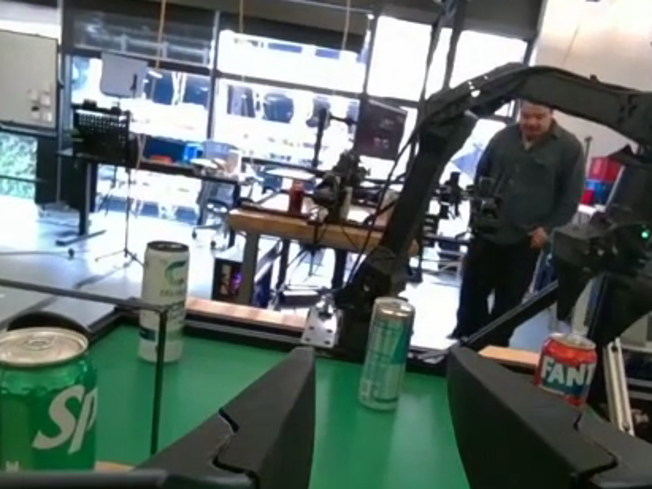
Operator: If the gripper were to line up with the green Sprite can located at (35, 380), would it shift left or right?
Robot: left
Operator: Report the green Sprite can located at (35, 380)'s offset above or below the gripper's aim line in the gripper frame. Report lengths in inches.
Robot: down: 3.7
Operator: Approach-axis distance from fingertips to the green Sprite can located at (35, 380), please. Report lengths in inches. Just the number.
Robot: 6.0
